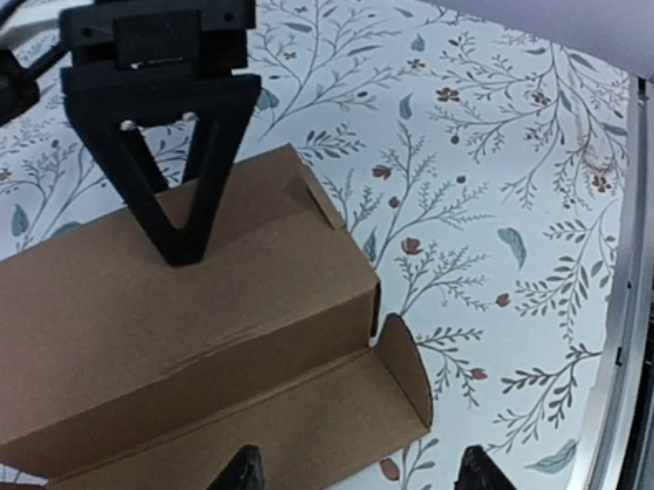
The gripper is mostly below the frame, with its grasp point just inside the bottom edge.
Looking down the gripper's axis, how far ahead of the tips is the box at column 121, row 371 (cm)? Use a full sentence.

For the fingertips to be even with the box at column 121, row 371, the arm must advance 5.3 cm.

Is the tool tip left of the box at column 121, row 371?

no

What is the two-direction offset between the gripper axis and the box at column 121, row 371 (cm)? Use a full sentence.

The alignment correction needed for the box at column 121, row 371 in the end effector's frame is 8.8 cm to the left and 2.4 cm down.

